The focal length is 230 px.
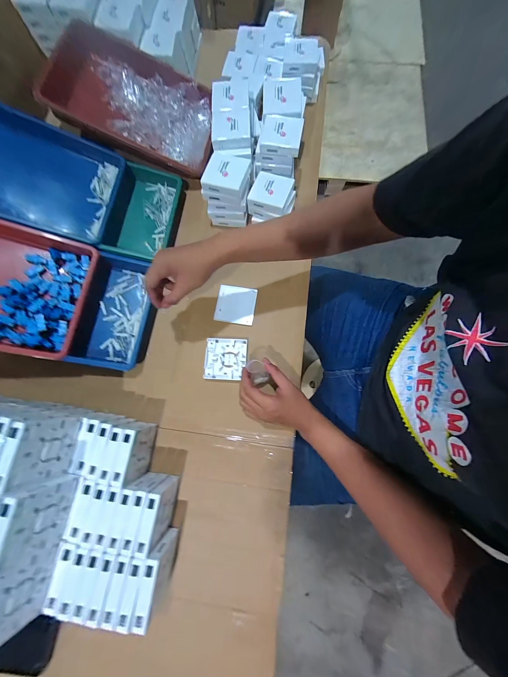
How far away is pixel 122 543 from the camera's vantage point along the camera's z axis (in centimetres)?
34.2

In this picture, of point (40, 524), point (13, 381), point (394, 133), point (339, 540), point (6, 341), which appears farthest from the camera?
point (394, 133)

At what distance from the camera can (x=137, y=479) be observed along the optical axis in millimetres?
403

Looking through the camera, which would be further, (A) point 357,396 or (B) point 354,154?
(B) point 354,154

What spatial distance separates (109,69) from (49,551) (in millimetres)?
957

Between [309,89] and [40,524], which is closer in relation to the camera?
[40,524]

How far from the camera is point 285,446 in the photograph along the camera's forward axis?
445 mm

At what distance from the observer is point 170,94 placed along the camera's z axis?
56.5 cm

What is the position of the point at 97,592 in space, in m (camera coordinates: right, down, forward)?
(-0.225, 0.366, 0.324)

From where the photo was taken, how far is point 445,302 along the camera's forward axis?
274 mm

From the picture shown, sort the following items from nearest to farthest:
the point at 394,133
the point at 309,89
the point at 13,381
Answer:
1. the point at 13,381
2. the point at 309,89
3. the point at 394,133

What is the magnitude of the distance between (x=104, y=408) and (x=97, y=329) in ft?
0.55

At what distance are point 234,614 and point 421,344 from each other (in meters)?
0.54

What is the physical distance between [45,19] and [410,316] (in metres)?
1.02

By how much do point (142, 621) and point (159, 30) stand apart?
1164mm

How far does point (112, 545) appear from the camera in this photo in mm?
341

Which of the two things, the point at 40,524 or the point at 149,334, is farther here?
the point at 149,334

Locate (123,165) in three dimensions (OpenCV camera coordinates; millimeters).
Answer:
(-304, -402, 523)

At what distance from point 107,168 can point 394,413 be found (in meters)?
0.77

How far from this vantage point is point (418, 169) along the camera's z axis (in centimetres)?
27.1

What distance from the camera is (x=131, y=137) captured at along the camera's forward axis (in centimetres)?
53.1

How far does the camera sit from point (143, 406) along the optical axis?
0.47 metres

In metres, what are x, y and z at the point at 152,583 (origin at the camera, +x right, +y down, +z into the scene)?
(-0.146, 0.354, 0.326)
